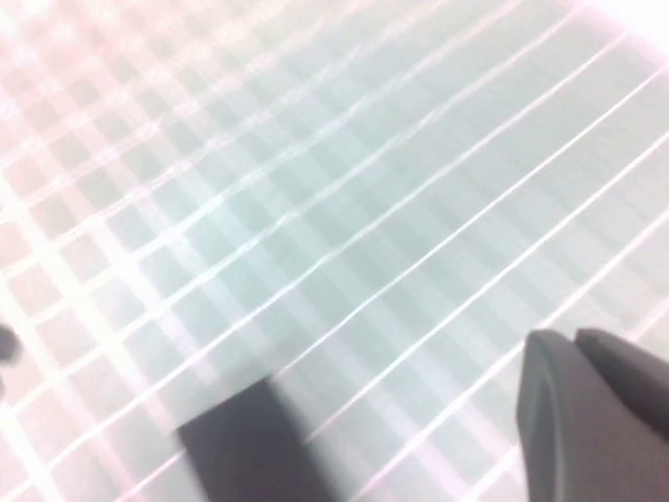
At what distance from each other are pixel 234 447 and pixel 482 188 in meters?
0.302

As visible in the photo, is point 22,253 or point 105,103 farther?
point 105,103

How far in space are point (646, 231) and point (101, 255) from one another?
0.447 m

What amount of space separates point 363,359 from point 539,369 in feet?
1.191

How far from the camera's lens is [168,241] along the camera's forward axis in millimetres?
505

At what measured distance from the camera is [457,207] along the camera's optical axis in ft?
1.757

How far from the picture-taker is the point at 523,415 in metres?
0.118

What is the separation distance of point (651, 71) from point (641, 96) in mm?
29

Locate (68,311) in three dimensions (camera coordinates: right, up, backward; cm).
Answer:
(-19.0, -3.9, -46.9)

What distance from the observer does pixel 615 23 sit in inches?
24.62

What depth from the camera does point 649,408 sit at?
9.1 cm

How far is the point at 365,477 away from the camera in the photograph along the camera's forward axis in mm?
422

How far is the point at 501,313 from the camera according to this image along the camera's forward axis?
48.9cm

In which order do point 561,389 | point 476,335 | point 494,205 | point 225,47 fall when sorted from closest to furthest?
point 561,389
point 476,335
point 494,205
point 225,47

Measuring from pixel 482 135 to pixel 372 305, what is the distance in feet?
0.670

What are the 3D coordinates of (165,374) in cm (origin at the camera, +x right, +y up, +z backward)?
(-11.3, -8.3, -44.8)

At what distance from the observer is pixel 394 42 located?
0.633 metres

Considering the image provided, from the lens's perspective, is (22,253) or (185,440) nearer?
(185,440)

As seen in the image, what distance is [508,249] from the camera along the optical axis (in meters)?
0.518

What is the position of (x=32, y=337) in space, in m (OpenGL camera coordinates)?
(-0.211, -0.057, -0.457)

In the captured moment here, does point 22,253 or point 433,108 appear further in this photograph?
point 433,108

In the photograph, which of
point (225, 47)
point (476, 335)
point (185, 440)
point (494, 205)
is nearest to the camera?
point (185, 440)

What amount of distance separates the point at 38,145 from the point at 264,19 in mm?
254
